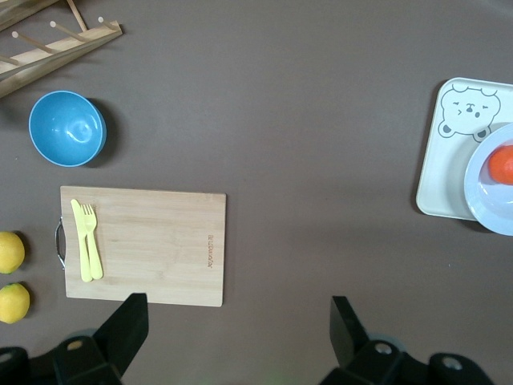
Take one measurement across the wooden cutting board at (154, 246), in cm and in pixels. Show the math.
True size ≈ 32.1 cm
Edges: (65, 242), (222, 250)
Size in pixels = √((222 - 65)² + (250 - 242)²) = 157 px
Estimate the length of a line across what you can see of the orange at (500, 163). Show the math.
True size ≈ 6.7 cm
Edges: (500, 147), (500, 182)
Size in pixels = 182 - 147 = 35 px
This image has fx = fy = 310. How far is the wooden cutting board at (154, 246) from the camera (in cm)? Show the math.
Distance from the camera = focal length × true size / size in pixels = 310 × 32.1 / 157 = 63.4 cm
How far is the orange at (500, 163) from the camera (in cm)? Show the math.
Distance from the camera = focal length × true size / size in pixels = 310 × 6.7 / 35 = 59.3 cm
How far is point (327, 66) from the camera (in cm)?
58.5
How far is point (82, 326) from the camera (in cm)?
66.8
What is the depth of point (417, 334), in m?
0.668
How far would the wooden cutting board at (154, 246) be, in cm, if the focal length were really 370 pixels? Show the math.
Distance from the camera = focal length × true size / size in pixels = 370 × 32.1 / 157 = 75.6 cm
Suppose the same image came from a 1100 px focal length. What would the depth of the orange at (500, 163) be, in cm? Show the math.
Distance from the camera = focal length × true size / size in pixels = 1100 × 6.7 / 35 = 210.6 cm
